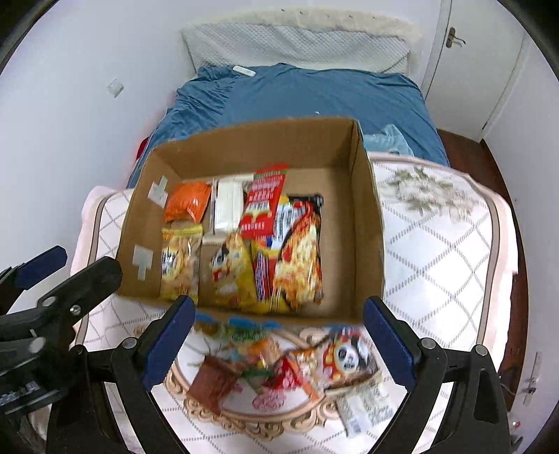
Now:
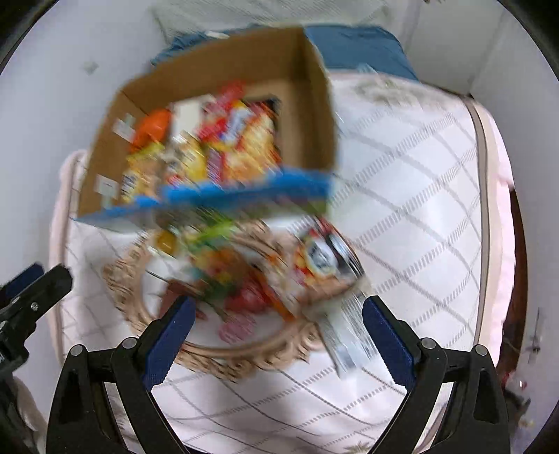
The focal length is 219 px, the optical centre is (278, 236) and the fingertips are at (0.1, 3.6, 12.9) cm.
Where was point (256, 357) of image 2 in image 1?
[283, 422]
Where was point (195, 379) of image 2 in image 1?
[228, 436]
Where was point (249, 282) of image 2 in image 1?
[283, 368]
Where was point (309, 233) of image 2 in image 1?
[339, 335]
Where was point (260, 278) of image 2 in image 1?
[293, 366]
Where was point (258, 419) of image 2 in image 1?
out of view
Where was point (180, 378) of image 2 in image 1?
[215, 435]
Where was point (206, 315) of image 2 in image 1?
[242, 388]
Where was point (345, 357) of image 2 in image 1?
[355, 425]
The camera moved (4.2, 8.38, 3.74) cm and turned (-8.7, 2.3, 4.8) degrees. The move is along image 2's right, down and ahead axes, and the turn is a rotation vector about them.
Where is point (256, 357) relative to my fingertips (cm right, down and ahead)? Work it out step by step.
In image 1: (283, 422)
Lens distortion: too large to triangulate
Depth by eye ~ 21.0 cm
Right of the camera ~ -2.4 cm
Down from the camera ~ 13.2 cm
Offset = (right, down, depth) - fingertips = (-2.4, 13.2, 21.0) - (0.1, 3.6, 12.9) = (-2.5, 9.6, 8.1) cm
Between the fingers? no
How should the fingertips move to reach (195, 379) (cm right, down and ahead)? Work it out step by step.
In image 1: (228, 436)
Lens distortion: too large to triangulate
Depth by eye ~ 19.9 cm
Right of the camera ~ -9.7 cm
Down from the camera ~ 16.7 cm
Offset = (right, down, depth) - fingertips = (-9.7, 16.7, 19.9) - (0.1, 3.6, 12.9) = (-9.8, 13.1, 7.0) cm
Between the fingers? no
